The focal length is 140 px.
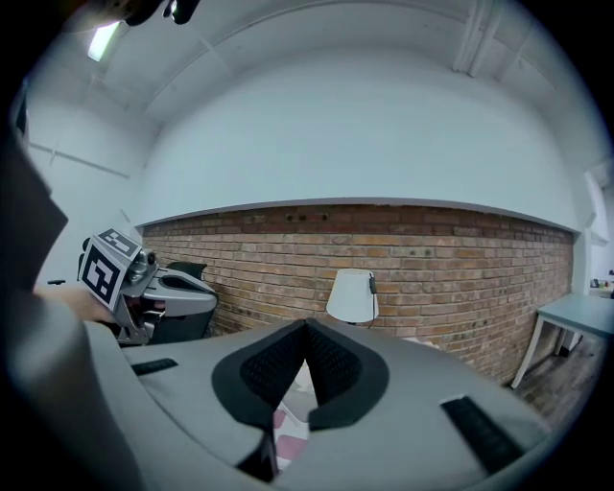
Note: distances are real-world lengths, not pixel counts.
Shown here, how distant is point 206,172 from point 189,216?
35.8 cm

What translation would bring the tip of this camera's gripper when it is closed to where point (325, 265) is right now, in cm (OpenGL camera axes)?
(9.8, -4.7, -59.0)

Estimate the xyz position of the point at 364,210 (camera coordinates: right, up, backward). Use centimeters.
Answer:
(27.4, 16.4, -65.8)

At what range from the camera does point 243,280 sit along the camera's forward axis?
0.81m

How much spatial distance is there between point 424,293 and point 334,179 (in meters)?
0.67

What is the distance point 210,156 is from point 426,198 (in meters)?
1.25

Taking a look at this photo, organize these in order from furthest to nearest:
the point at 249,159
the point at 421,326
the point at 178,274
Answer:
the point at 249,159, the point at 421,326, the point at 178,274

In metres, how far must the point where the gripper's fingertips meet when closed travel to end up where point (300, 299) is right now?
0.65

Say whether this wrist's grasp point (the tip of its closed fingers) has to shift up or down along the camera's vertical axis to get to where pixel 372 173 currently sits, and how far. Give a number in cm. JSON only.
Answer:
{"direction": "up", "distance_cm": 34.7}

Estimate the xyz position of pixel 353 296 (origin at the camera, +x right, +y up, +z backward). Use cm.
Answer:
(16.2, -18.3, -47.6)

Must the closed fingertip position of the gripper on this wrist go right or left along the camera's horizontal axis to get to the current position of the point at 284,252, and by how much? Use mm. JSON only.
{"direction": "left", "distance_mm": 112}

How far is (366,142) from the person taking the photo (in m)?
0.54

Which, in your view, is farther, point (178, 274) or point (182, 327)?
point (182, 327)

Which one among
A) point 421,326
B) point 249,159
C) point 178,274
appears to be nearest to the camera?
point 178,274

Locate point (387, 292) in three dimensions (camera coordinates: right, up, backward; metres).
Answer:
(0.373, -0.222, -0.607)

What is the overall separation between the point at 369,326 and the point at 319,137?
0.93 meters

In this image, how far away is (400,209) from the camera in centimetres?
60.8

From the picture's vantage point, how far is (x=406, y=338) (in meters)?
0.56

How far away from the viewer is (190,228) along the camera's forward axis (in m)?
0.98

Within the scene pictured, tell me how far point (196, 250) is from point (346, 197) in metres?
1.10

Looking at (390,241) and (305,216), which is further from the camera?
(305,216)

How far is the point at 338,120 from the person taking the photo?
57.4 centimetres

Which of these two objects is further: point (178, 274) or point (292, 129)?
point (292, 129)

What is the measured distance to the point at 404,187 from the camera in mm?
492

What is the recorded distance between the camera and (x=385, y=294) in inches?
23.98

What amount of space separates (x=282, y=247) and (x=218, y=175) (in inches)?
23.43

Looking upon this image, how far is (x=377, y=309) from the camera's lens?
1.594 ft
